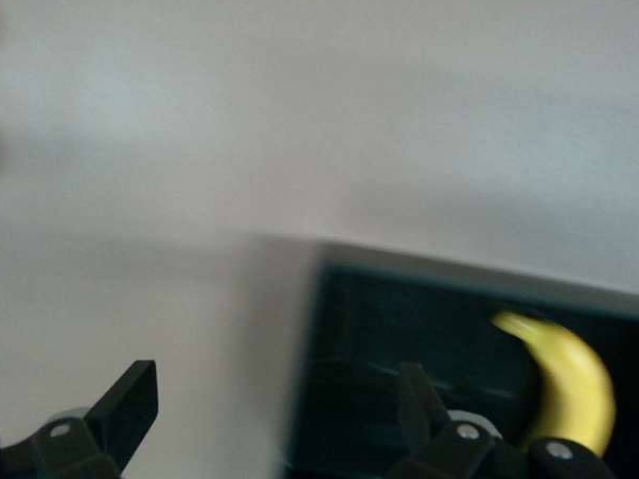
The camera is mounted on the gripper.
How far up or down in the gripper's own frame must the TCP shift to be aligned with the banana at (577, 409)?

down 10.0cm

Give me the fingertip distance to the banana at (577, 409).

30.1cm

